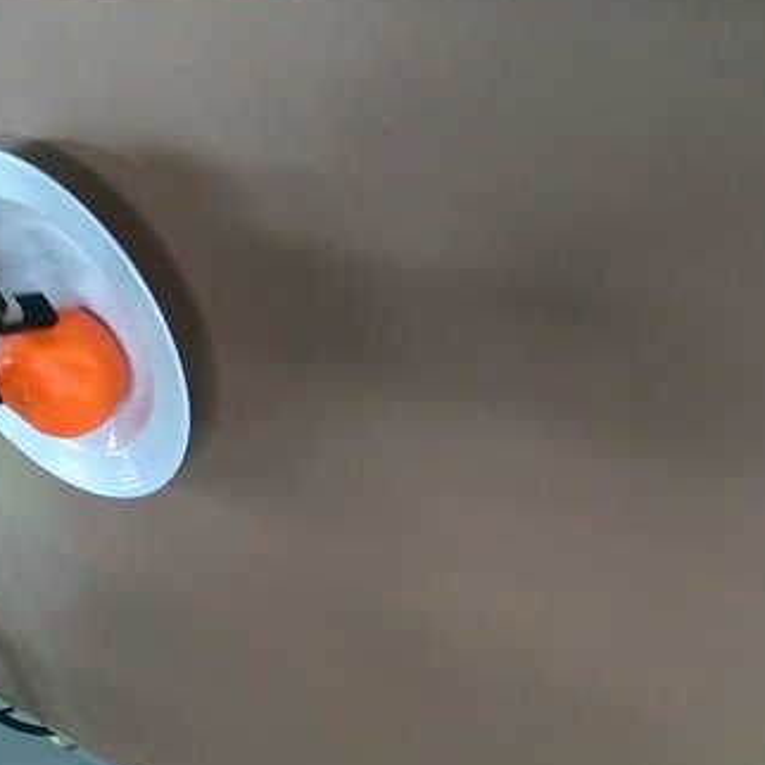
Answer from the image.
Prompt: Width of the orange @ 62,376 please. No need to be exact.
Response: 7 cm

